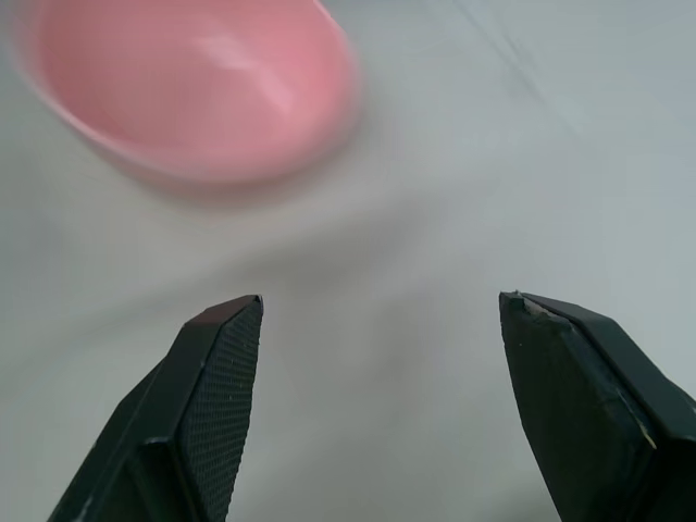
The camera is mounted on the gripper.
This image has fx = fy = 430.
**Question:** Camera-wise, the spot at pixel 194,393 or the spot at pixel 524,340, which is closer?
**Answer:** The spot at pixel 194,393.

**Question:** Now find how far the spot at pixel 524,340 is from the spot at pixel 171,409.
**Answer:** About 7 centimeters.

**Question:** What's the spatial distance between the spot at pixel 551,469 and the spot at pixel 148,409?
**Answer:** About 7 centimeters.

**Question:** what is distance of the spot at pixel 524,322 to the camera
**Answer:** About 9 centimeters.

**Question:** Estimate the camera's range to the spot at pixel 228,427.
**Answer:** About 8 centimeters.

**Question:** What's the spatial distance between the spot at pixel 524,322 and the spot at pixel 228,427?
**Answer:** About 6 centimeters.

